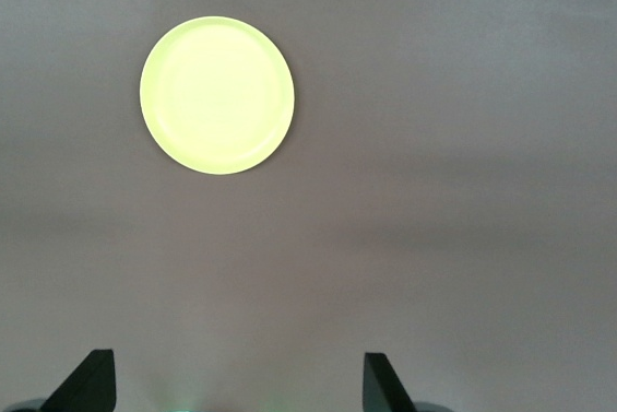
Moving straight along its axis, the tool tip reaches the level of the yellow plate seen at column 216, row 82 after 37.2 cm.
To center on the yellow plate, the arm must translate left.
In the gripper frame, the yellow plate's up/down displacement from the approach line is 17.2 cm up.
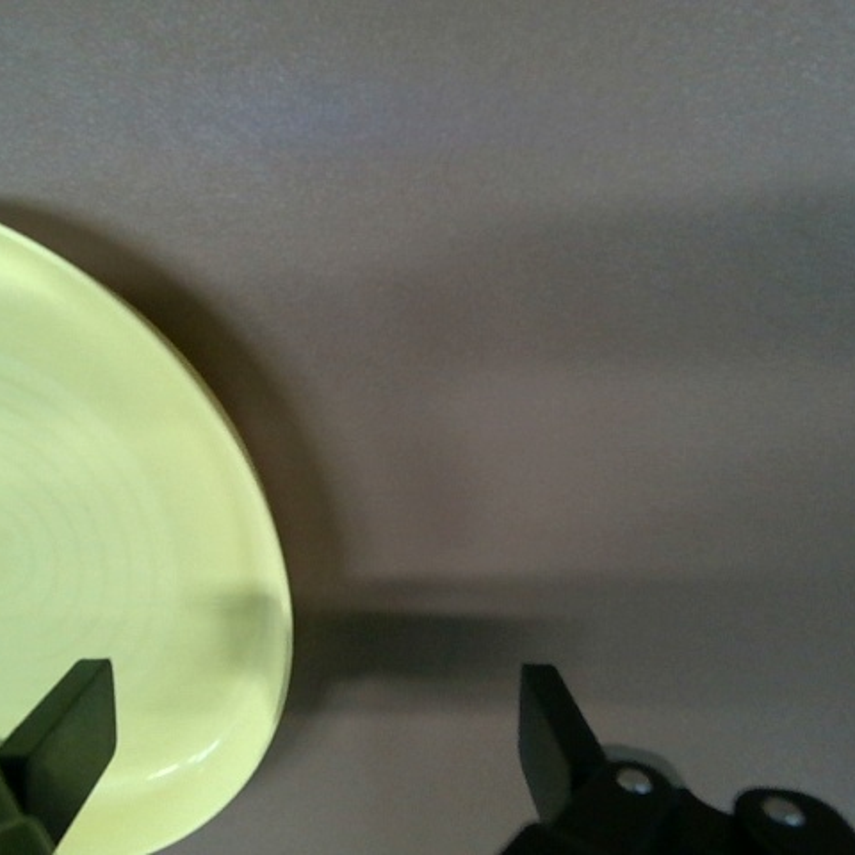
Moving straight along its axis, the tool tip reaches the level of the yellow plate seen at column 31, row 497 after 1.1 cm.
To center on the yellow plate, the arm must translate left.
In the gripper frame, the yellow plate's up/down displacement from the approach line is 4.2 cm up.
